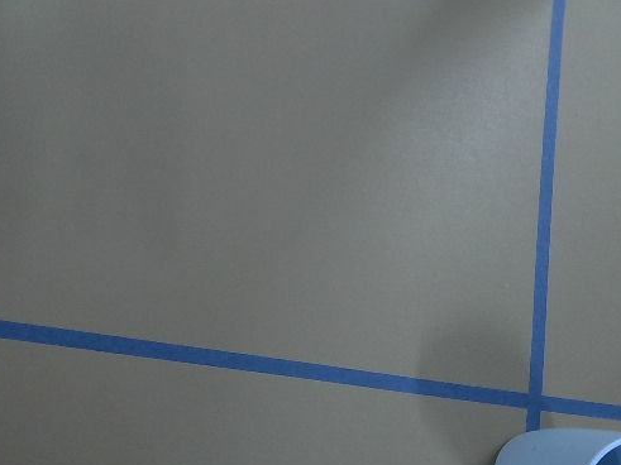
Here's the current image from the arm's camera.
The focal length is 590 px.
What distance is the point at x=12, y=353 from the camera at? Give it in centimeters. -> 34.2
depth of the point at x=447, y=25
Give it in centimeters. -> 43.2
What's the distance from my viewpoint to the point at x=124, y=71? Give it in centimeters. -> 38.5
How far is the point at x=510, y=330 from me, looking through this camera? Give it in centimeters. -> 39.5
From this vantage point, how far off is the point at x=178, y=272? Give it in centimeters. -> 36.6
